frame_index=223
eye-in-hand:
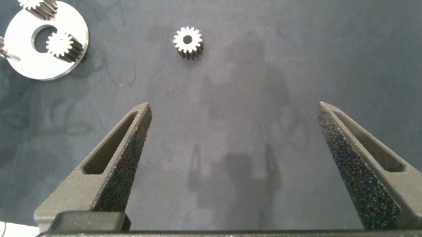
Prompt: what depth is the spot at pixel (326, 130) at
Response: 11.6cm

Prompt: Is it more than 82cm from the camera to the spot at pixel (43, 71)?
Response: nope

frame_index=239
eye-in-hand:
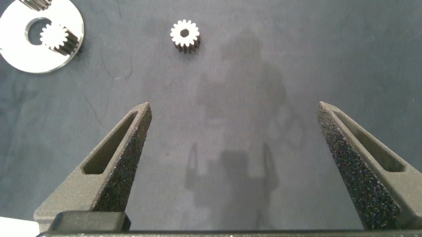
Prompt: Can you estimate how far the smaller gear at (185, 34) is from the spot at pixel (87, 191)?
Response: 29.9cm

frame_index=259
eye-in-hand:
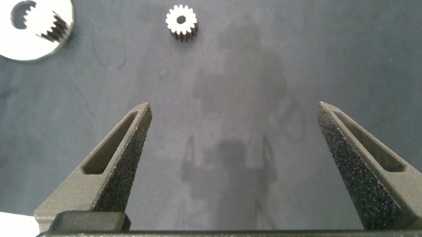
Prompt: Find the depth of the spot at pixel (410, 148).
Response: 30.0cm

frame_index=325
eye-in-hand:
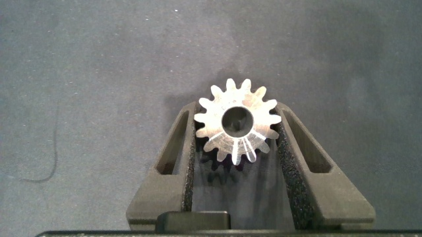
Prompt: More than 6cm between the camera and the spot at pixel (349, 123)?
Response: yep

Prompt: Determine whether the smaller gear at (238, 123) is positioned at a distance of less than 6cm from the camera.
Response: nope

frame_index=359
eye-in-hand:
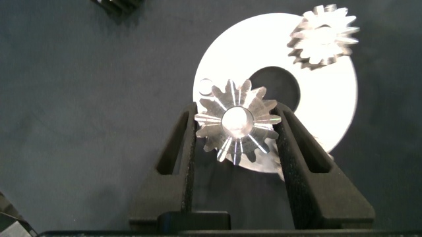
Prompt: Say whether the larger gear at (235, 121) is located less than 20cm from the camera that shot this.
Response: yep

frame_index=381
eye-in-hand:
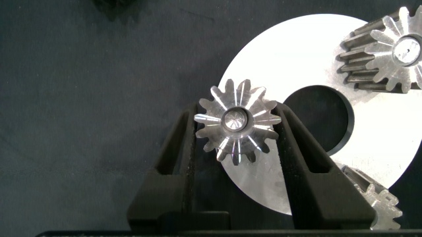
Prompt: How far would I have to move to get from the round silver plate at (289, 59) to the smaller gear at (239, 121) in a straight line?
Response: 6.0cm

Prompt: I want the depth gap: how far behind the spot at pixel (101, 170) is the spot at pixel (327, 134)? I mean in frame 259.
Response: 2.7cm

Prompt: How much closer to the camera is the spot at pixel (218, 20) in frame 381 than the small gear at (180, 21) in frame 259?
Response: 16.6cm

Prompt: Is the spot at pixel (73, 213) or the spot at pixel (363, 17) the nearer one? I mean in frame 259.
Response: the spot at pixel (73, 213)

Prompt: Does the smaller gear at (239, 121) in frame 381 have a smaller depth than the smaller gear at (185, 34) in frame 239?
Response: yep

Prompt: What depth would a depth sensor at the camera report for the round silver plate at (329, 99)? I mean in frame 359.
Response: 18.0cm

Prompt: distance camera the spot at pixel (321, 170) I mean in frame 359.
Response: 8.1cm

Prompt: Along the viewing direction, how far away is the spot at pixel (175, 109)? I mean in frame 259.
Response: 31.3cm

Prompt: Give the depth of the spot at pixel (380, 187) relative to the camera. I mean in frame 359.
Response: 18.9cm

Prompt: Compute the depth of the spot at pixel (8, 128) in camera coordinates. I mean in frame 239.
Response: 33.7cm

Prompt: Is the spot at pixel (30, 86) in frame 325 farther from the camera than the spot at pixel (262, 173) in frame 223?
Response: nope

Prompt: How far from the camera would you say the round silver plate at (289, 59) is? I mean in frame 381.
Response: 13.3cm

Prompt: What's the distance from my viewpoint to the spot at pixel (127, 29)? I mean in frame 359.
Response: 20.5cm

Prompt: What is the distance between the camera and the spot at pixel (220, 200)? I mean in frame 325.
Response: 13.2cm

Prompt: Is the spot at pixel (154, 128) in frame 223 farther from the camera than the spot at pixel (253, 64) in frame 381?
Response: yep

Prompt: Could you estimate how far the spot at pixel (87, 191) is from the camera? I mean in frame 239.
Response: 7.0cm

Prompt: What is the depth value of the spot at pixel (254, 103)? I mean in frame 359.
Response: 10.2cm

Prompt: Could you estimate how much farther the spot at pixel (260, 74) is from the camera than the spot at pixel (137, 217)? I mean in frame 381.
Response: 7.2cm

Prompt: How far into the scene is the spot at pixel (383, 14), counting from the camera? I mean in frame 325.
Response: 12.2cm

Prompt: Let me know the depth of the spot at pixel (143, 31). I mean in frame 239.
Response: 34.7cm

